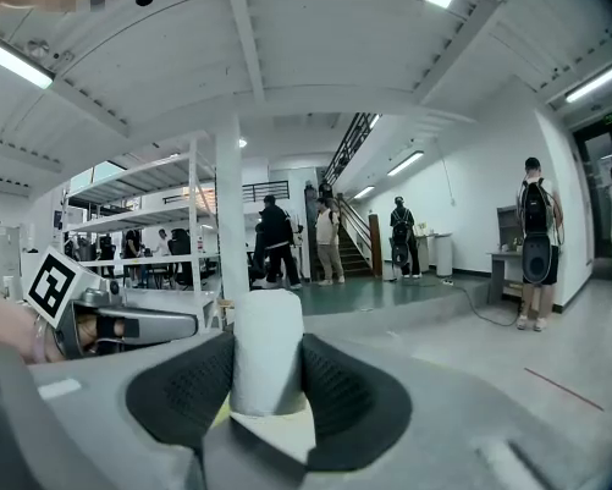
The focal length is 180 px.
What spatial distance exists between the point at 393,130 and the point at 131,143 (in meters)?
3.806

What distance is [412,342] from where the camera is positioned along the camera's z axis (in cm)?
168.3

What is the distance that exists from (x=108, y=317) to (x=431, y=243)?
4352mm

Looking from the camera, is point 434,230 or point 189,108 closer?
point 189,108

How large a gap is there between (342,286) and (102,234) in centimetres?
385.0

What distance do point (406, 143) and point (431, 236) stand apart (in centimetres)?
184.5

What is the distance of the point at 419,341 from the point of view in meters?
1.675

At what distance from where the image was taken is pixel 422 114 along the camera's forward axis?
82.48 inches

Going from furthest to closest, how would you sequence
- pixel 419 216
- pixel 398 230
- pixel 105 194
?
pixel 419 216 > pixel 398 230 > pixel 105 194

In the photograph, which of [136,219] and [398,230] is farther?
[398,230]

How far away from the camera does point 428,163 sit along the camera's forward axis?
11.185 feet

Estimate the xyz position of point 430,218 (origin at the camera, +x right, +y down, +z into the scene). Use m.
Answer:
(2.601, -0.546, 3.595)

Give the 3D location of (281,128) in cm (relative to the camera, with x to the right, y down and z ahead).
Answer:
(-80.6, -446.6, 639.8)

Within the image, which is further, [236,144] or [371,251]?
[371,251]

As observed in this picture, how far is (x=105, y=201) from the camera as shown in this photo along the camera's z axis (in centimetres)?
157.4

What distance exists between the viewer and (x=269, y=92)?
1.766 m

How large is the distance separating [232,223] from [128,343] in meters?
1.750

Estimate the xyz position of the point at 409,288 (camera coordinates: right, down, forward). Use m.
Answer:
(1.545, 0.636, 2.607)

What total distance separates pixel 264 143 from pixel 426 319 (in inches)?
277.43

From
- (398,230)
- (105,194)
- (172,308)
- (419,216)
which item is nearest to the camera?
(172,308)

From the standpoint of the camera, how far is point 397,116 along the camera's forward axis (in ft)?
7.713

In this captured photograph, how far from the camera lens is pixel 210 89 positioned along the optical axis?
153.8cm

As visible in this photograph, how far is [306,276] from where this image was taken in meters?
3.823
